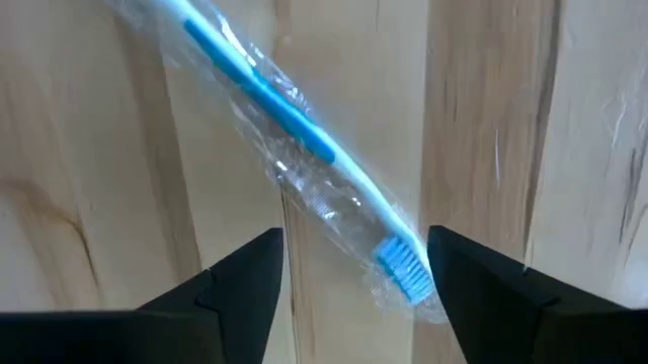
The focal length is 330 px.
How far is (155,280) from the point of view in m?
0.12

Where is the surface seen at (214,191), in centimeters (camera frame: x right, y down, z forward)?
(-3.9, 0.3, 11.1)

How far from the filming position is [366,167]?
108mm

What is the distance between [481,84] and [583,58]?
0.03 meters

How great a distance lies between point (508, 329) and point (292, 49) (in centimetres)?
9.0

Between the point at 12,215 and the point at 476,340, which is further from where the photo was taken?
the point at 12,215

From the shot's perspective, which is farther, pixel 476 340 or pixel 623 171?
pixel 623 171

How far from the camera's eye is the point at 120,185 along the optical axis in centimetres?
11.0

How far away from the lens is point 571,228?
113mm

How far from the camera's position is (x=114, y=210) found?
113 mm

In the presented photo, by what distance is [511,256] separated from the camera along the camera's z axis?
11.7cm

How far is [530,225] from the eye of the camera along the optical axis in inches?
4.46

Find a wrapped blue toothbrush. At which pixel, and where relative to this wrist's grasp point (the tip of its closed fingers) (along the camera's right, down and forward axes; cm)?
(303, 142), offset (-1.9, -3.1, -0.5)

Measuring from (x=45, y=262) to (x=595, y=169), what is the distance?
0.643ft

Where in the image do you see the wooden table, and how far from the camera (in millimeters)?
(91, 120), 104 millimeters

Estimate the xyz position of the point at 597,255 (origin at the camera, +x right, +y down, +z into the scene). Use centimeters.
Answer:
(9.6, 2.6, 11.6)

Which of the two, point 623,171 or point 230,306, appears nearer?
point 230,306

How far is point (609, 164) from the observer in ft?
0.35

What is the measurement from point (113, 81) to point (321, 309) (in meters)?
0.10
